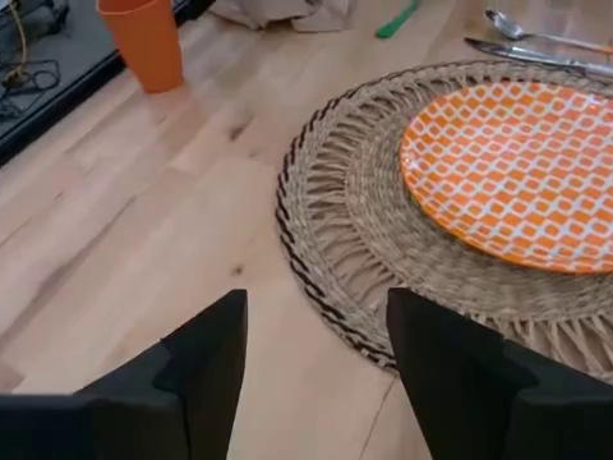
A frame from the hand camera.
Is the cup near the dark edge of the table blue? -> No, the cup near the dark edge is orange.
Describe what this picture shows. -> A gripper's black fingers reach over a light wooden table set with a patterned plate on a woven placemat, with a cup, cutlery and a cloth nearby.
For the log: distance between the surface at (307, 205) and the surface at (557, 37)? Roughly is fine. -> Approximately 0.38 m.
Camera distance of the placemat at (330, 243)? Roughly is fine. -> Approximately 0.34 m.
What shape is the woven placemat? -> Round
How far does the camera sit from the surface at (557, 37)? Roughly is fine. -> Approximately 0.50 m.
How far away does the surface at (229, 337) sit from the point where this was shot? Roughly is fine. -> Approximately 0.08 m.
